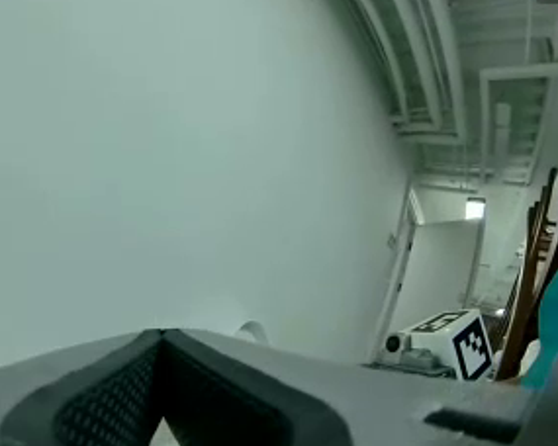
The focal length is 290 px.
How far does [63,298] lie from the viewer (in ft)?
1.651

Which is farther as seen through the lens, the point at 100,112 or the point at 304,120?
the point at 304,120

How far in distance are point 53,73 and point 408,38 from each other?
1605mm

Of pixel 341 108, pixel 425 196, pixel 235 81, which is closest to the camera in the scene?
pixel 235 81

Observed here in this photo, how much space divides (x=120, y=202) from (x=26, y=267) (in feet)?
0.811

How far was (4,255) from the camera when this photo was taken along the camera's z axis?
1.284ft

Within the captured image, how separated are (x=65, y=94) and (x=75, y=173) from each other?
16.6 centimetres

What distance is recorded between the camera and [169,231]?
702 mm

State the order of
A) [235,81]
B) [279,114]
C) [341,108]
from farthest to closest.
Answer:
1. [341,108]
2. [279,114]
3. [235,81]

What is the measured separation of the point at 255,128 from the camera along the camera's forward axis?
908 millimetres

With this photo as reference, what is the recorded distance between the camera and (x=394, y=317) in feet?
9.072

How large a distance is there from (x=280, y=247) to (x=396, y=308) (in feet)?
6.915

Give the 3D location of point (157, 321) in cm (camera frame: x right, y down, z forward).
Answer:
(-29.8, 26.8, 71.6)

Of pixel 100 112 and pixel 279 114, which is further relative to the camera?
pixel 279 114

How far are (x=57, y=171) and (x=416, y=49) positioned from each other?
1.712 m

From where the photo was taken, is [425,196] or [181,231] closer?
[181,231]

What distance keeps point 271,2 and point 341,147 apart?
27.97 inches

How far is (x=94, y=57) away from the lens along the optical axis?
0.472 meters

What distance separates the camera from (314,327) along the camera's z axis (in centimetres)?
144.7

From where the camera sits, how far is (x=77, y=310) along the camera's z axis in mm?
533

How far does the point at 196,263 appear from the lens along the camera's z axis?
0.791m

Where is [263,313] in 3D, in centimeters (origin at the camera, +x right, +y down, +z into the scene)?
(-4.5, 32.7, 108.5)

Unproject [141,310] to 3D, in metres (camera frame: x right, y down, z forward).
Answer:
(-0.322, 0.227, 0.670)
